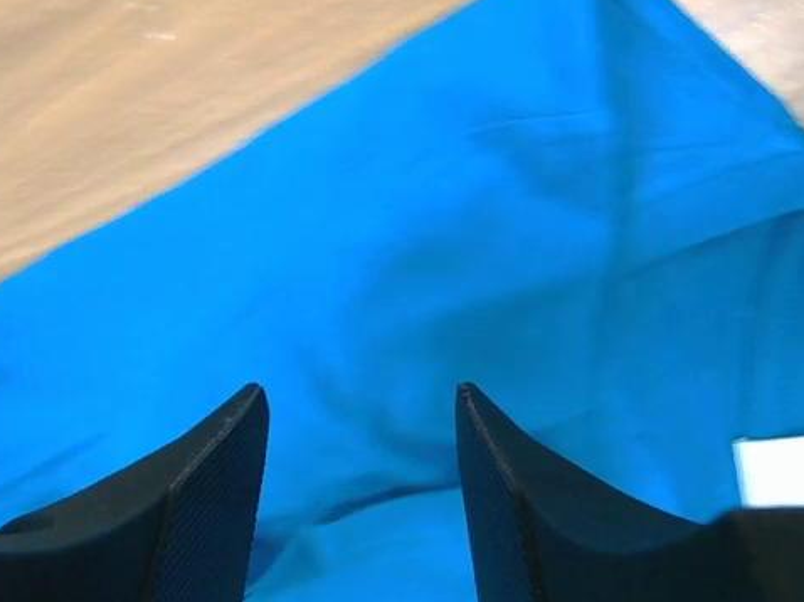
Question: From the jaws, how far left or right is the white neck tag (millimetres)? Return JSON. Positive means left.
Answer: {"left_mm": -121}

